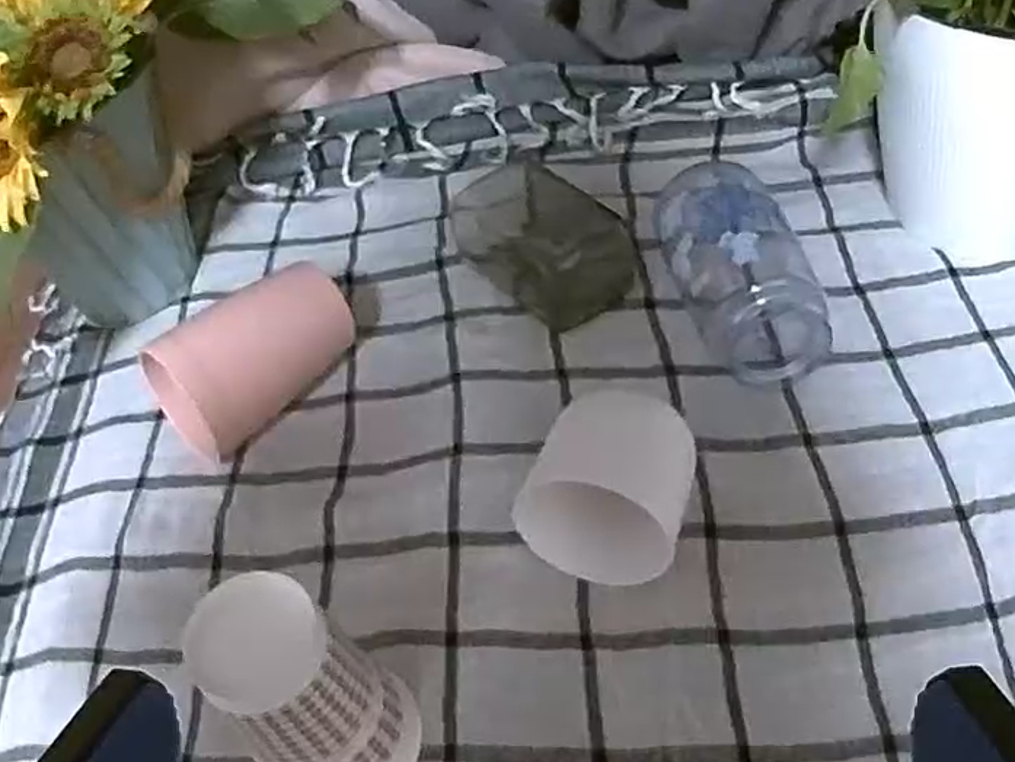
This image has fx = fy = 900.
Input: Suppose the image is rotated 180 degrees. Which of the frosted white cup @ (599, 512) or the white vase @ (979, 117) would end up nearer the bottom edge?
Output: the white vase
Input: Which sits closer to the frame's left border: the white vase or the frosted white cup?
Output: the frosted white cup
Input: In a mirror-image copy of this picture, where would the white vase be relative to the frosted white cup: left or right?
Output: left
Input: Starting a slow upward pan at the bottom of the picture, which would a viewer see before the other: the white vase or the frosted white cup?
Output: the frosted white cup
